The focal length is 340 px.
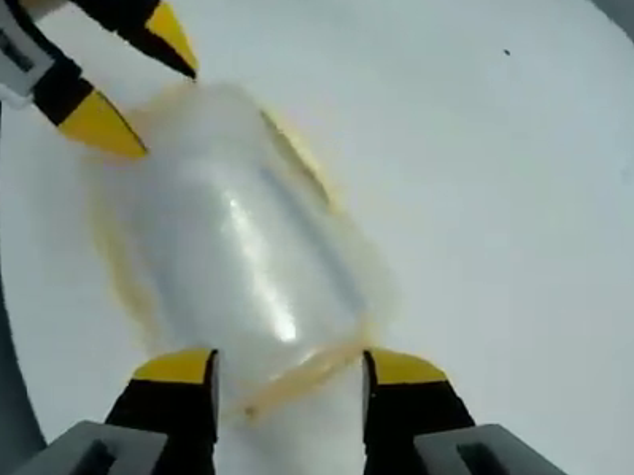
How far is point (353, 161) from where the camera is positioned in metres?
0.26

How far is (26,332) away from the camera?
7.40 inches

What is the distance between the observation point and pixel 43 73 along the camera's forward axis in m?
0.10

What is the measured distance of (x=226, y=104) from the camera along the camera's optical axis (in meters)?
0.27

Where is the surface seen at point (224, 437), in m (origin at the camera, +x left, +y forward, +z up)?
(0.055, 0.183, -0.131)

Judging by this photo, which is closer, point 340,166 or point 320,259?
point 320,259

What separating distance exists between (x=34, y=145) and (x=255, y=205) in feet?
0.84

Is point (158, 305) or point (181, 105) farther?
point (181, 105)

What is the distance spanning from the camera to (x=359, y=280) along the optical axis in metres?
0.23

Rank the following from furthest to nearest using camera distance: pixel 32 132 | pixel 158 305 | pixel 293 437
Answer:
pixel 32 132 > pixel 158 305 > pixel 293 437

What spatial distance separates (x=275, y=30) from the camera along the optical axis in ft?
1.03

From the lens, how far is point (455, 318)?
0.715ft

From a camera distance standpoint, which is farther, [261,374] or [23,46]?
[261,374]

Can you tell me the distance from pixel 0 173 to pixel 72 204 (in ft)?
0.43

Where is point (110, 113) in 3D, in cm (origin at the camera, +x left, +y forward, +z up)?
(9.8, 13.0, 5.7)

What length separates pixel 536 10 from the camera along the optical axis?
1.302ft

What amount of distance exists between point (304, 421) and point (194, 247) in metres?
0.14

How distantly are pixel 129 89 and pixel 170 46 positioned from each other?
0.561 feet

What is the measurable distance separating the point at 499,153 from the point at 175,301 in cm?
29.5

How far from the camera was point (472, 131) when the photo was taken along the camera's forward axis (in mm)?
277

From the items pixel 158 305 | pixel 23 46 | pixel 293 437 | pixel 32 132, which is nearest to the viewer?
pixel 23 46

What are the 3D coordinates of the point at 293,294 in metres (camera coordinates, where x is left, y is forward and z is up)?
(0.015, 0.219, -0.038)

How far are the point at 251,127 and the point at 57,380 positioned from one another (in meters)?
0.26
